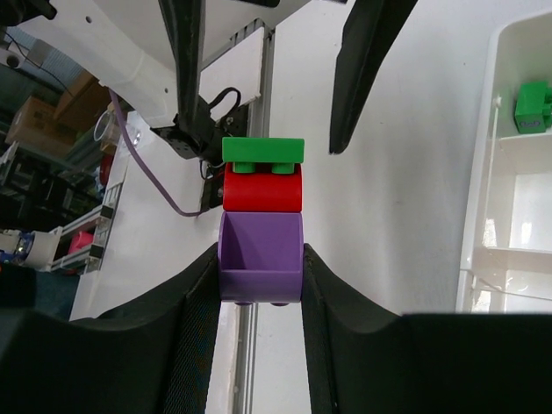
far object point x=458, y=134 vs point x=205, y=289 ... point x=458, y=134
point x=497, y=272 depth from viewpoint ... 265 mm
point x=527, y=98 distance to camera ... 291 mm
